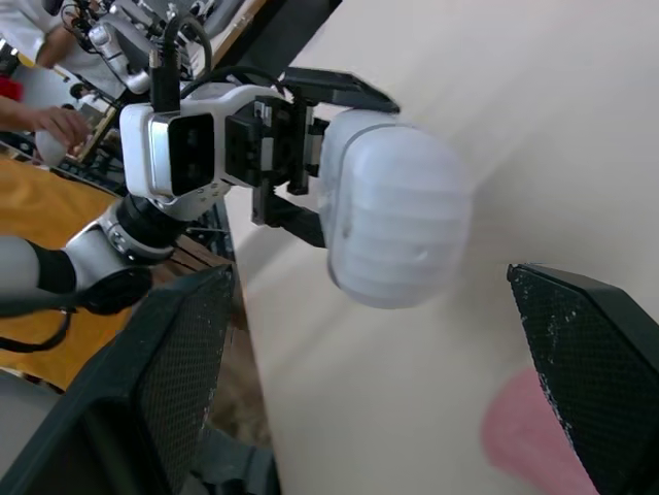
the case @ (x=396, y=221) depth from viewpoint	4.9 inches
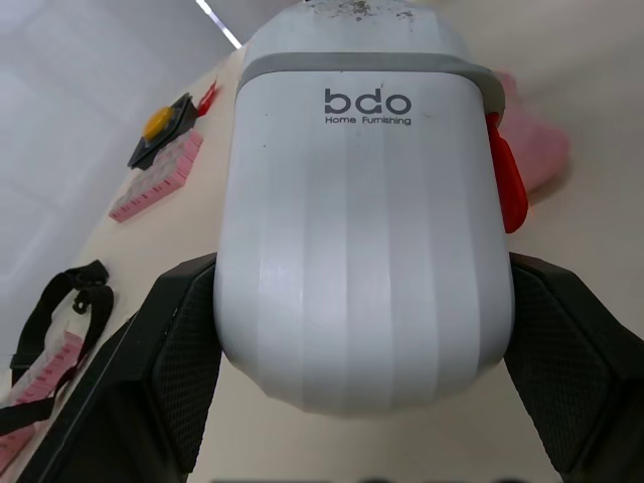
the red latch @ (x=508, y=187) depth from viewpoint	4.0 inches
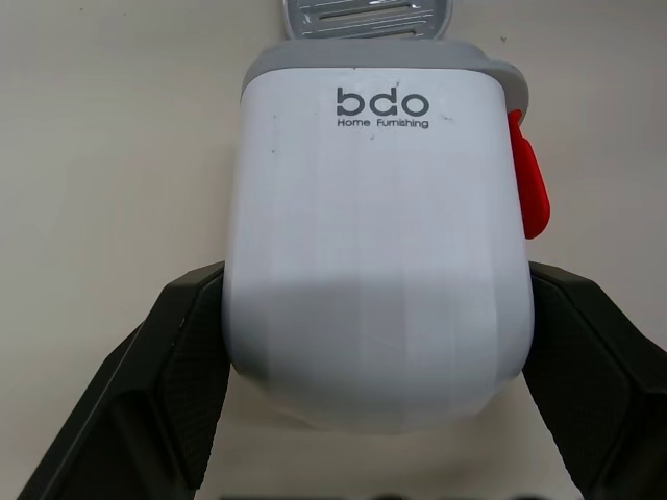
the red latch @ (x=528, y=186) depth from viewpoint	3.9 inches
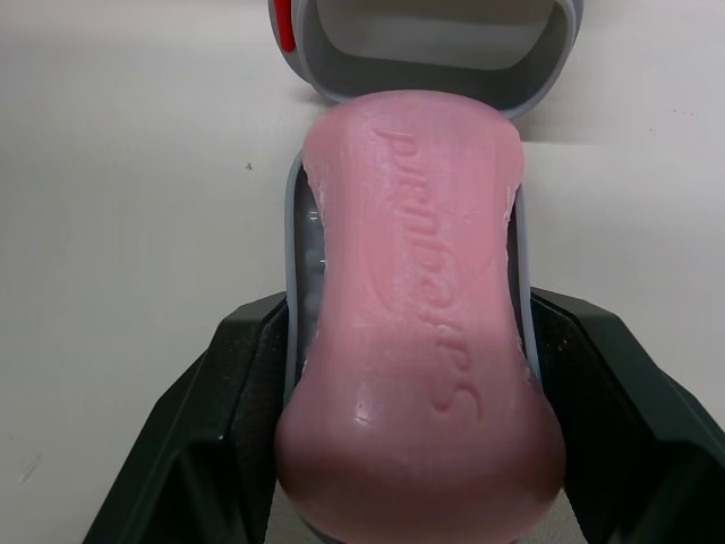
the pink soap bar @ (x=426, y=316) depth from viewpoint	2.7 inches
